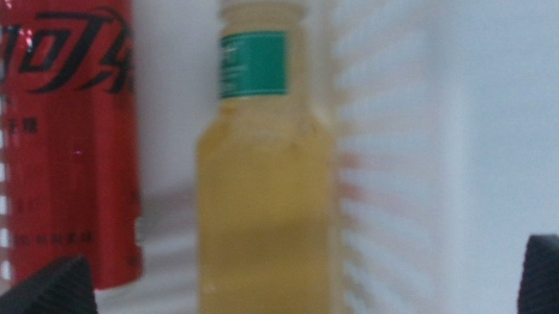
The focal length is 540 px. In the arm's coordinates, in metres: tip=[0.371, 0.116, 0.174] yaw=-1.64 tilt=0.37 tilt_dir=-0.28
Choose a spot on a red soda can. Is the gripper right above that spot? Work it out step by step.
Red soda can: pixel (66, 118)
Going straight down, the gripper lands at: (276, 221)
Gap right in the picture ≈ -0.082 m
Gap up in the picture ≈ 0.045 m
Picture right, in the arm's axes = (cos(yaw), sin(yaw)) = (cos(-1.64), sin(-1.64)) = (-0.069, -0.998)
Picture up, in the arm's axes = (-sin(yaw), cos(yaw)) = (0.998, -0.069)
Move = gap right × picture right + gap up × picture up = -0.082 × (-0.069, -0.998) + 0.045 × (0.998, -0.069) = (0.051, 0.079) m
Goal = tip + move = (0.371, 0.116) + (0.051, 0.079) = (0.422, 0.195) m
Distance to move = √(0.051² + 0.079²) = 0.094 m
Lined up (within 0.02 m)? 0.094 ≥ 0.02, so no
